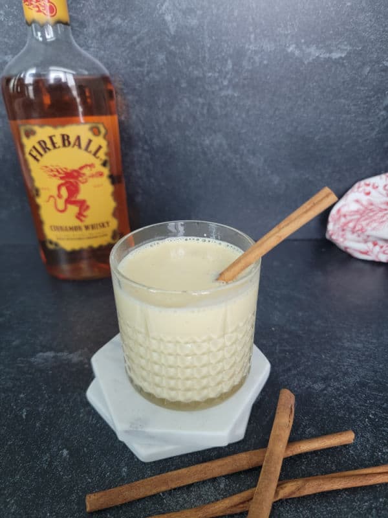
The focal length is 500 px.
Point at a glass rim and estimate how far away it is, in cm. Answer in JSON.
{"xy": [183, 292], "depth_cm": 25.6}
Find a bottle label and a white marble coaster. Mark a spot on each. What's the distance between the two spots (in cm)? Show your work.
Bottle label: pixel (72, 183), depth: about 41.5 cm
White marble coaster: pixel (167, 420), depth: about 28.8 cm
Difference in the image plane: about 17.6 cm
Depth difference = 41.5 - 28.8 = 12.7 cm
Straight-line distance = sqrt(difference in the image plane^2 + depth difference^2) = sqrt(17.6^2 + 12.7^2) = 21.7 cm
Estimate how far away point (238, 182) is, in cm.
49.9
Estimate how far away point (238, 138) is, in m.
0.475
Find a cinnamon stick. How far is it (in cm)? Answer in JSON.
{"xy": [206, 471], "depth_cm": 26.7}
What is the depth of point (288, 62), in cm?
44.0
